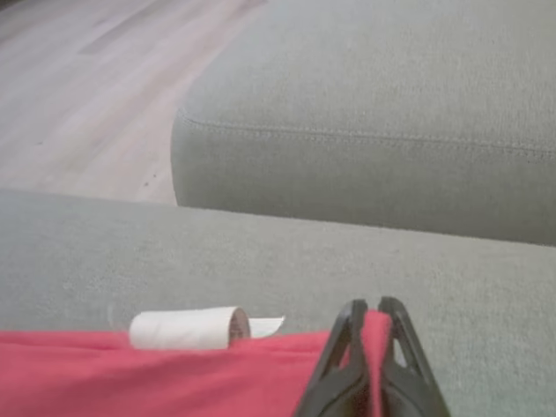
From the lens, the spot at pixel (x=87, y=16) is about 208.5 cm away.
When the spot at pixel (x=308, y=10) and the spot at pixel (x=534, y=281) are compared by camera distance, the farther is the spot at pixel (x=308, y=10).
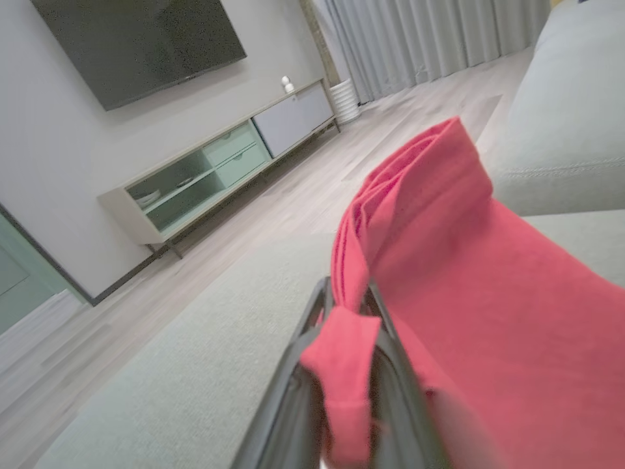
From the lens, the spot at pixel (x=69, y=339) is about 176.6 cm away.
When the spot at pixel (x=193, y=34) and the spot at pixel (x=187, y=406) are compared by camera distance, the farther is the spot at pixel (x=193, y=34).
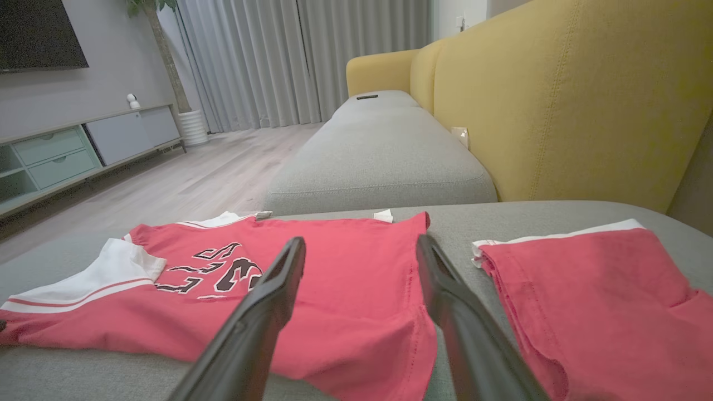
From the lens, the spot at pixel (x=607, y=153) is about 47.0 cm away.
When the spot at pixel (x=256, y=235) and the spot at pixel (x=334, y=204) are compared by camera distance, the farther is the spot at pixel (x=334, y=204).
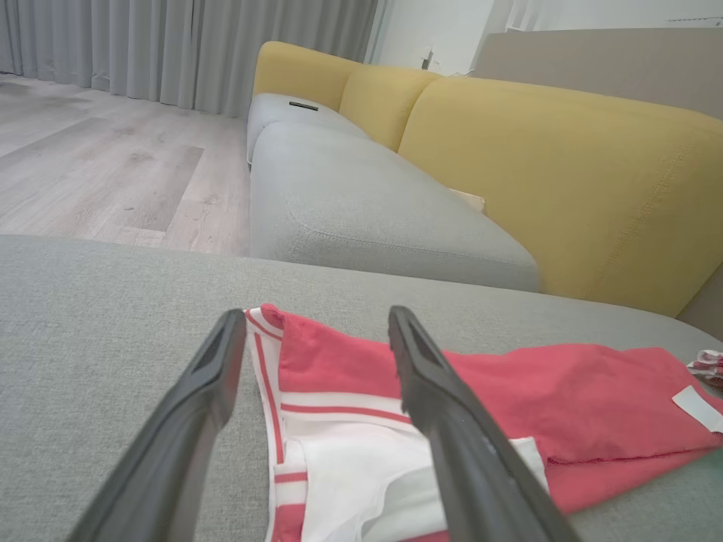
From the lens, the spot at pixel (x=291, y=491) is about 15.9 cm away.
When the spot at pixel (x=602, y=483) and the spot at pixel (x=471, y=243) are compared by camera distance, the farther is the spot at pixel (x=471, y=243).
